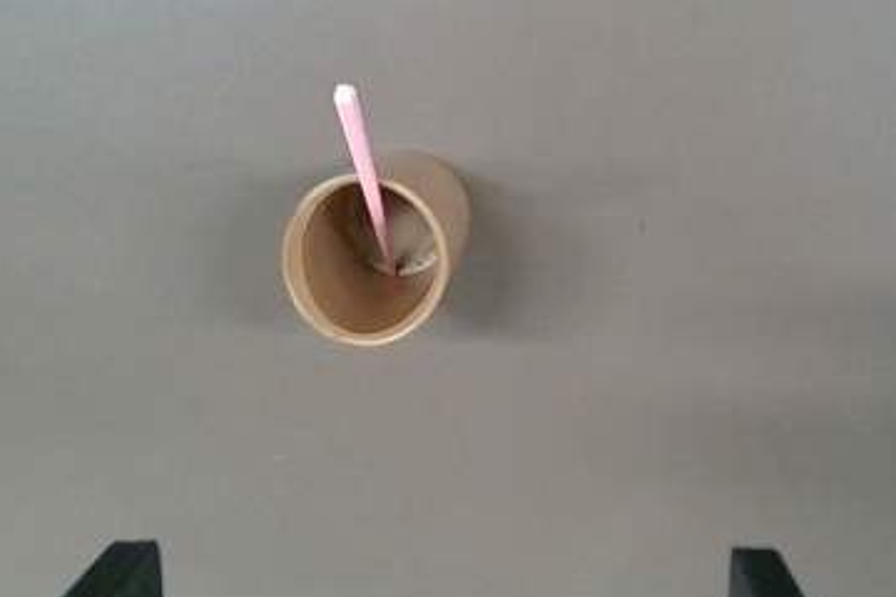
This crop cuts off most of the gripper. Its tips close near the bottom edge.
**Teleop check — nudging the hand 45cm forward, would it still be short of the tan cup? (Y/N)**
N

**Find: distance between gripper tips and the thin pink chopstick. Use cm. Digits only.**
24.2

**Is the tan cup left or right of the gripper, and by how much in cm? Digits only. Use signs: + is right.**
-7.8

